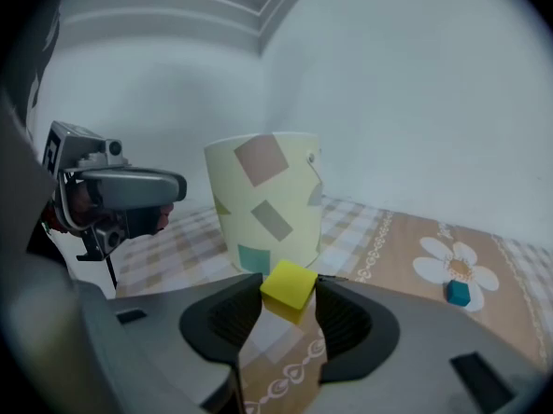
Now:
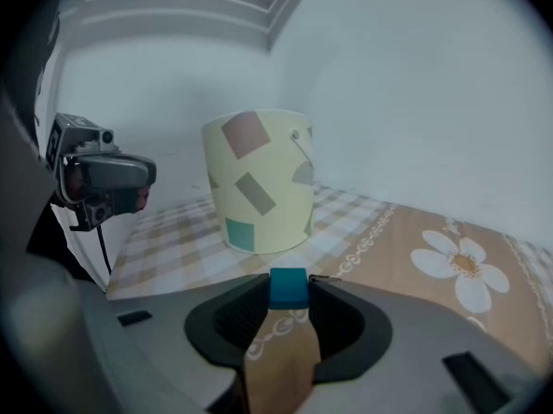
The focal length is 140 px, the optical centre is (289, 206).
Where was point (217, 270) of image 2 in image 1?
hidden
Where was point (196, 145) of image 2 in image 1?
[187, 156]
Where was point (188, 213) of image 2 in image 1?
[184, 230]
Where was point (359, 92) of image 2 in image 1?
[355, 103]
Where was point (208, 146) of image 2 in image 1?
[216, 170]
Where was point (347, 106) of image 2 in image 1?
[344, 116]
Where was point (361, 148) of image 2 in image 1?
[357, 158]
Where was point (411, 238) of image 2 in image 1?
[411, 247]
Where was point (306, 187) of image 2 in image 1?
[319, 208]
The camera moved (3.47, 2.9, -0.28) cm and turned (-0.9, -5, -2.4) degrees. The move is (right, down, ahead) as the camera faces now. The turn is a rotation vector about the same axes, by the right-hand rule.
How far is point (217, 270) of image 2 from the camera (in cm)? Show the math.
Match in image 1: hidden, so can't triangulate
Depth by eye ≈ 16.7 cm
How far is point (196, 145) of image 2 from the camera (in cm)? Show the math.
Match in image 1: (187, 156)
Lens distortion: too large to triangulate
Depth by eye ≈ 45.6 cm
